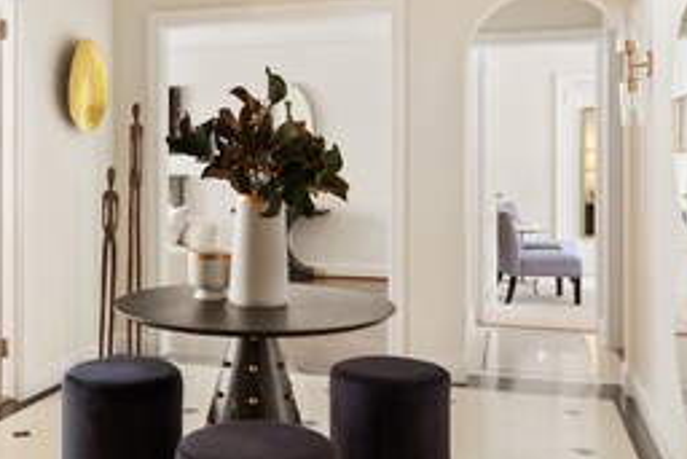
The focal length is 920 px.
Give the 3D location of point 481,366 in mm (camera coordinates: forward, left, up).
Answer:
(6159, -836, -845)

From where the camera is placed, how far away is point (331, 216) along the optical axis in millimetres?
10743

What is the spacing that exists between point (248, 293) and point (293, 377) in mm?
2161

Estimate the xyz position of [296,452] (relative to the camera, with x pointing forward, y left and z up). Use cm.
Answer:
(279, 15, -64)

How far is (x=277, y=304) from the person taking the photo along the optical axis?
3.68 m

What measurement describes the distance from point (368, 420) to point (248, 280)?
2.31 feet

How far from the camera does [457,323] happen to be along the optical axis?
5.73m

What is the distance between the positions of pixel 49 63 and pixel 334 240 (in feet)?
19.5

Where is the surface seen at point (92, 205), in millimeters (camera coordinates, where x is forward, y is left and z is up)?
(5722, 1601, 151)

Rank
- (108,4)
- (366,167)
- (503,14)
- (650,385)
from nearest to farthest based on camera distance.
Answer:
(650,385) → (108,4) → (503,14) → (366,167)

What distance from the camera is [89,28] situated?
5.66m

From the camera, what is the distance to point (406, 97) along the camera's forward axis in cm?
566

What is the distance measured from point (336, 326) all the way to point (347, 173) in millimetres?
7585

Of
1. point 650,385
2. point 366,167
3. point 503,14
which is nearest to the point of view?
point 650,385

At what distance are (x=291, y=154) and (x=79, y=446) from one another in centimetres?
139

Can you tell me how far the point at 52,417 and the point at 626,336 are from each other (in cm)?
331

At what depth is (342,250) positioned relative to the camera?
35.4 feet

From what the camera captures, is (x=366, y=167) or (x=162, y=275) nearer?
(x=162, y=275)

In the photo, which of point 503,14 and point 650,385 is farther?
point 503,14

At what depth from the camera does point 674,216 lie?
4104mm

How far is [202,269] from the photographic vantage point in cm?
384

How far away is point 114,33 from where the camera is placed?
5.99 metres
